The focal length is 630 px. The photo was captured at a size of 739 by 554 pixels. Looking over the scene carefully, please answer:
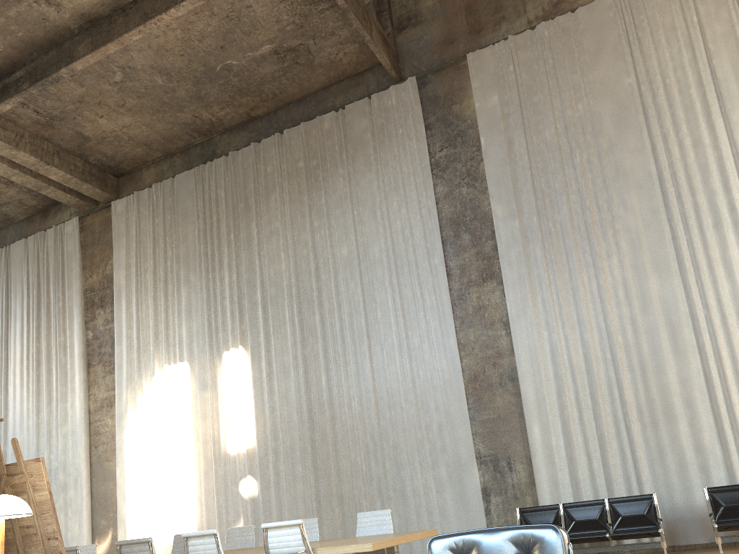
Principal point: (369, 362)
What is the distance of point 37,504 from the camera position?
3.67 meters

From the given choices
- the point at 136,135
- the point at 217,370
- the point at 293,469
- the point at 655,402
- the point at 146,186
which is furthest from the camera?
the point at 146,186

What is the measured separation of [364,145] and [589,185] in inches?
168

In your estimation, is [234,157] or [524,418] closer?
[524,418]

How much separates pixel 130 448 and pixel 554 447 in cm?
866

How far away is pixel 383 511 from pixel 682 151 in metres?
6.96

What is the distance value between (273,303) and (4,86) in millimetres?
6080

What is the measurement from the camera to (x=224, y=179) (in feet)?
43.7

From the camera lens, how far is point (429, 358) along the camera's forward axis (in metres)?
10.7

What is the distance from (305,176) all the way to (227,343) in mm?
3632

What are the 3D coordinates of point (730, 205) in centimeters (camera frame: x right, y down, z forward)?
(514, -224, 902)

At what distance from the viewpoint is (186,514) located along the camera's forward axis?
1237cm

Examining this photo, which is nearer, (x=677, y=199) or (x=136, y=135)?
(x=677, y=199)

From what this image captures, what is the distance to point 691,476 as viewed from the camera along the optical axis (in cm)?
869

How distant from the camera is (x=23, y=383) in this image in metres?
15.1

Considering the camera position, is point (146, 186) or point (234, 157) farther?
point (146, 186)

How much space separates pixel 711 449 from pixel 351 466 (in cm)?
552

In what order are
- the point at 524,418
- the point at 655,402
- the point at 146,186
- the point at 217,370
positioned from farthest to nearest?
the point at 146,186
the point at 217,370
the point at 524,418
the point at 655,402

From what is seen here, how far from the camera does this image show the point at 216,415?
12.5 metres

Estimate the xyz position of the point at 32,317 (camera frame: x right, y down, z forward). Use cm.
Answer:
(-817, -109, 1537)

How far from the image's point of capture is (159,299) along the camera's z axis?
44.7 feet

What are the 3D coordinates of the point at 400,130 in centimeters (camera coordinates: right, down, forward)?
(56, -425, 1163)

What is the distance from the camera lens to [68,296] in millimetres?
14873
